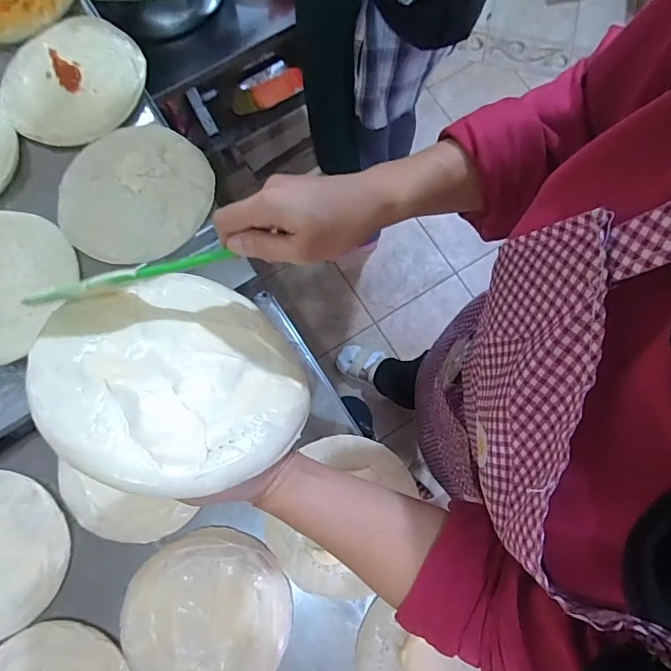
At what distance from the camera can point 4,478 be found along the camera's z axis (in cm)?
61.9

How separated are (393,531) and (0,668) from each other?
0.554 meters

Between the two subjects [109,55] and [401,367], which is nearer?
[109,55]

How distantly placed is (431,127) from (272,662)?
1.535 m

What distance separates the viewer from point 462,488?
527 millimetres

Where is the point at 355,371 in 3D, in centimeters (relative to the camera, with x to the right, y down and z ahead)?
(5.8, 10.5, 130.9)

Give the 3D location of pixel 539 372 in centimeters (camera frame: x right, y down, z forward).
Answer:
(10.2, 1.9, 22.4)

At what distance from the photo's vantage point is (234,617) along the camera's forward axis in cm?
55.8

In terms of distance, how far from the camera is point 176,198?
62.6cm

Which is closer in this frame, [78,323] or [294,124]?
[78,323]

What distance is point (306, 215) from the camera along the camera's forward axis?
0.321 meters

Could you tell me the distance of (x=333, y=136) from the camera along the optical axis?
40.81 inches

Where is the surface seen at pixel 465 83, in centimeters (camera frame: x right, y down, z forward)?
(44.7, -85.4, 159.5)

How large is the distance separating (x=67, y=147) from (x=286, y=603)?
683mm

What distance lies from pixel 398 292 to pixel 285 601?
1.004 m

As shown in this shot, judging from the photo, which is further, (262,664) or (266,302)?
(266,302)

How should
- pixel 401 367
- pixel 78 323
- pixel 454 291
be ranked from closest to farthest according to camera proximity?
pixel 78 323 < pixel 401 367 < pixel 454 291

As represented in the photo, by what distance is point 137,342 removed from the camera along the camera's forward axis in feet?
1.185

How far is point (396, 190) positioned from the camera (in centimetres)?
32.4

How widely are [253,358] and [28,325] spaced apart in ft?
1.226

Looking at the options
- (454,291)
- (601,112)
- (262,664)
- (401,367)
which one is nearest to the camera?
(601,112)

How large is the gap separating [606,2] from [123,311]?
216.9 centimetres

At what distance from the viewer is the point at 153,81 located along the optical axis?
1.062m
